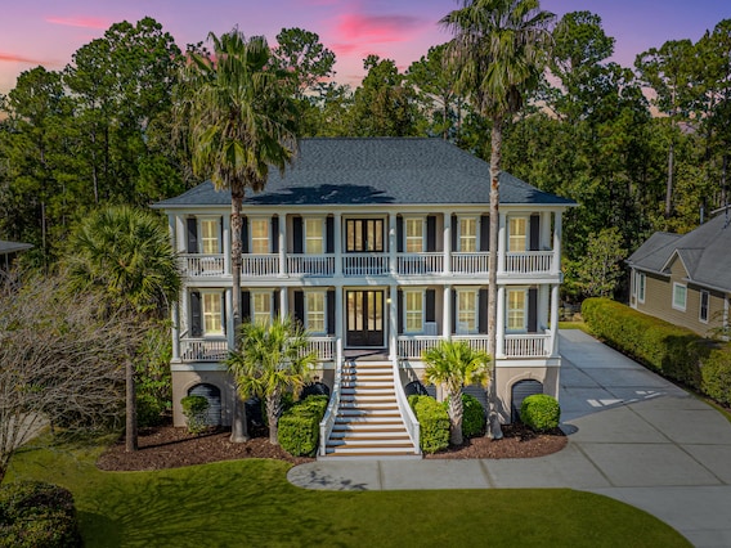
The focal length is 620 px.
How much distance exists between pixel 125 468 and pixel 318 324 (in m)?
8.86

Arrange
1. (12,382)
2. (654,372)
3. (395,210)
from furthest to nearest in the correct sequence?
1. (654,372)
2. (395,210)
3. (12,382)

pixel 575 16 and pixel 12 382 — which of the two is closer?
pixel 12 382

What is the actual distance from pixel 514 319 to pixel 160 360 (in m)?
13.7

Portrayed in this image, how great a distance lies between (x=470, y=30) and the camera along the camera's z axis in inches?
738

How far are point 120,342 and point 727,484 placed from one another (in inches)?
695

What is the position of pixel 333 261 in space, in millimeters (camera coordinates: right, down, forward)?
(-1170, -454, 23047)

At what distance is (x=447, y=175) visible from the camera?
81.7ft

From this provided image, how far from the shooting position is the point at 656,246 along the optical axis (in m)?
38.6

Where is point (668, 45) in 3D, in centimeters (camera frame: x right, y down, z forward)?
(2226, -1678, 4562)

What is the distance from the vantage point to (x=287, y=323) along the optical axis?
857 inches

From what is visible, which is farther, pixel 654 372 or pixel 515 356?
pixel 654 372

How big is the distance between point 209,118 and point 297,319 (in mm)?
8812

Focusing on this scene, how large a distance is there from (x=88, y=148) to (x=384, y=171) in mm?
23341

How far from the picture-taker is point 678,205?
46.0 meters

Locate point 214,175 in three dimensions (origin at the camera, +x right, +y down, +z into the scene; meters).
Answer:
(-4.60, -2.99, 18.89)

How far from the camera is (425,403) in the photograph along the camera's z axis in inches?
799

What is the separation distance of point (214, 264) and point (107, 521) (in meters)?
10.0

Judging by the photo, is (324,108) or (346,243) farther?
(324,108)

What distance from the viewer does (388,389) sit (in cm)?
2197

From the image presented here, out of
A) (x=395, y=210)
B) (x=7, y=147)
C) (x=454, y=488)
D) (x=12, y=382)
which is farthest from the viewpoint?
(x=7, y=147)

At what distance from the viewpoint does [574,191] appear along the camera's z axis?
42.6 metres

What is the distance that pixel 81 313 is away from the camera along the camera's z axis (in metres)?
16.5
